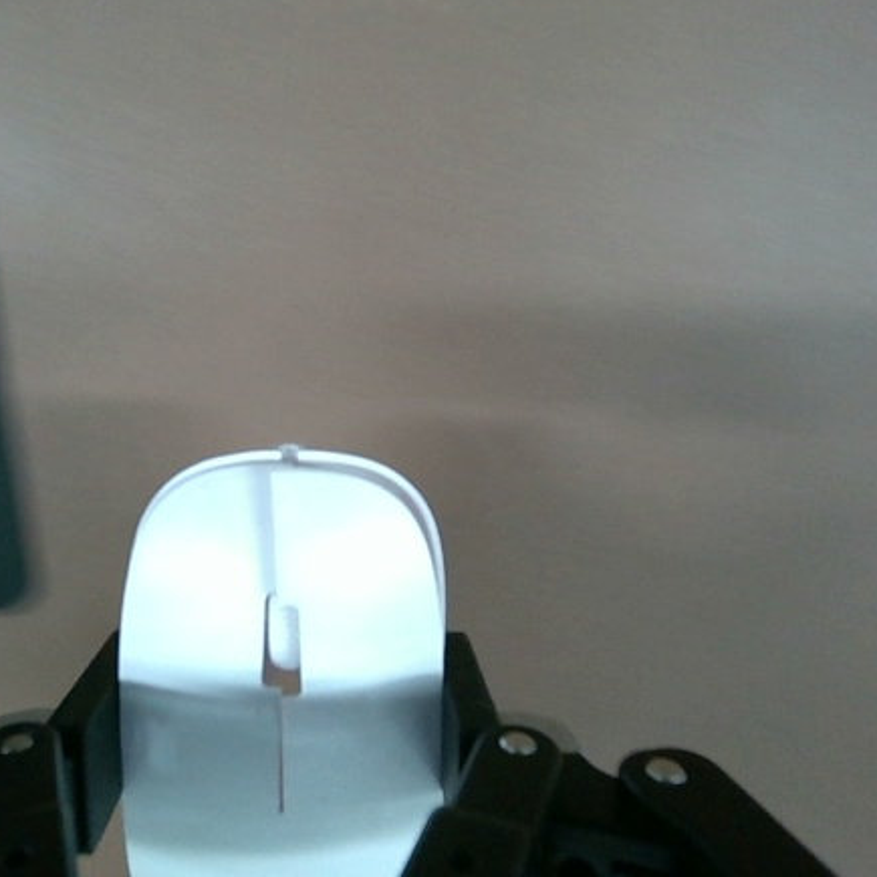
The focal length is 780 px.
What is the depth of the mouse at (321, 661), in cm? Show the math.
True size ≈ 5.8 cm
Opposite edges: (117, 661), (442, 661)
Size in pixels = 442 − 117 = 325 px
Distance from the camera = focal length × true size / size in pixels = 780 × 5.8 / 325 = 13.9 cm
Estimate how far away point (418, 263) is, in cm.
22.5
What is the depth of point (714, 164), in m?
0.218
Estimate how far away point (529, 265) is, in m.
0.224
